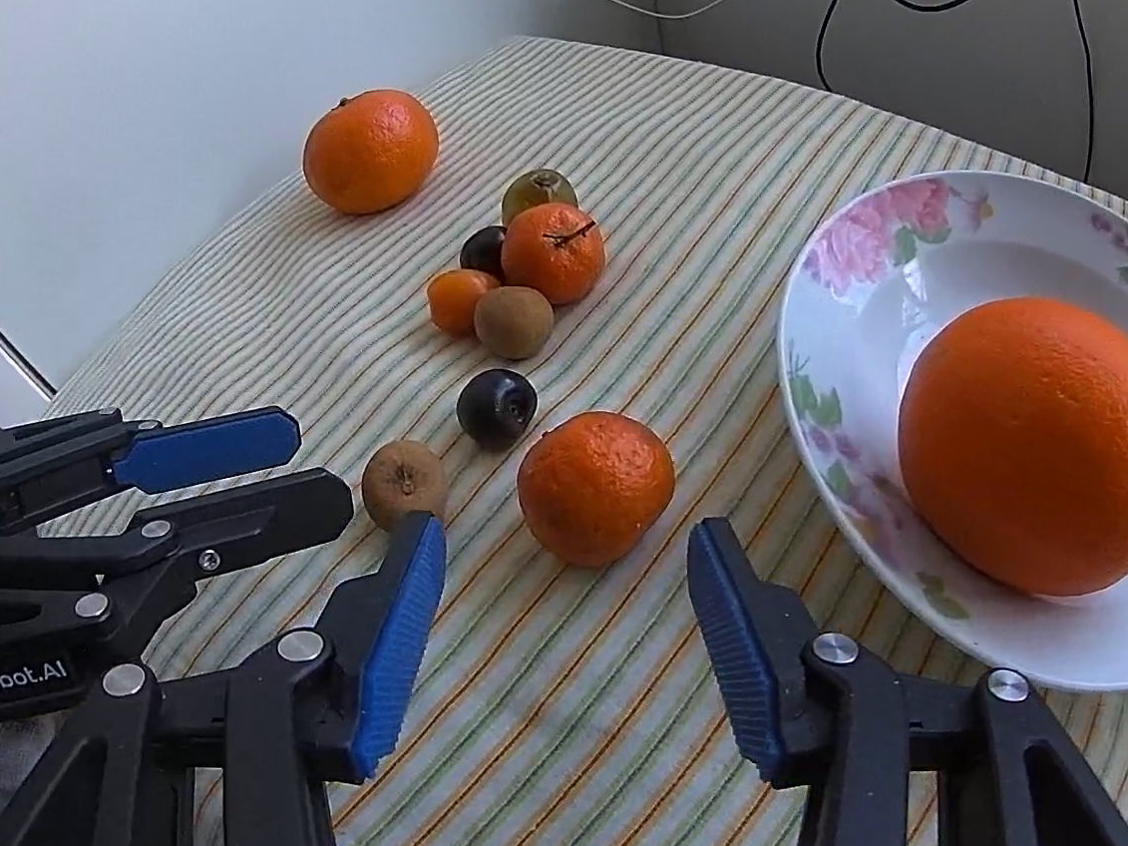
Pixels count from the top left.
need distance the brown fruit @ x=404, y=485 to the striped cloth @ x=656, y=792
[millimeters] Around 103 millimeters.
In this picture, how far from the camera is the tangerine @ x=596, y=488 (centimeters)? Around 13.5 centimeters.
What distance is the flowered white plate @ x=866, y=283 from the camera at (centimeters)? Around 17.4 centimeters.
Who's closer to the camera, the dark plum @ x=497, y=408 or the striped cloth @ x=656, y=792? The striped cloth.
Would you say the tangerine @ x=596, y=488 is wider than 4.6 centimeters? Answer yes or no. No.
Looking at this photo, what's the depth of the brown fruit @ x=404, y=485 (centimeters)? Around 16.3 centimeters.
